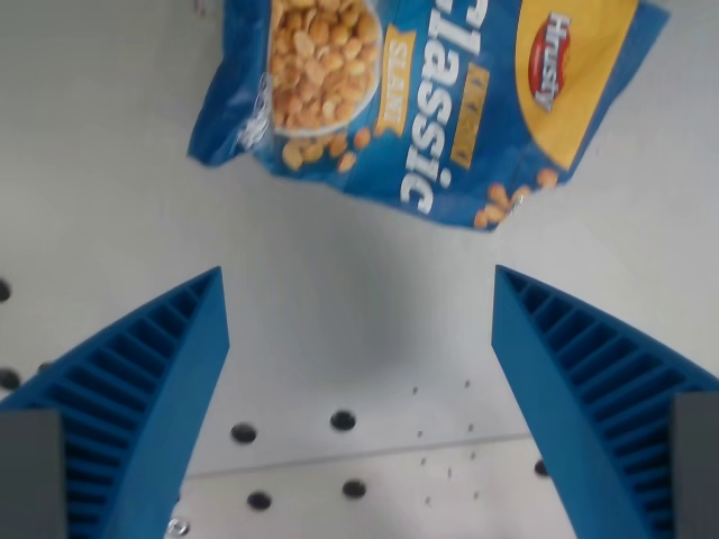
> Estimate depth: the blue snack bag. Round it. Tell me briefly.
The blue snack bag sits about 37 cm away.
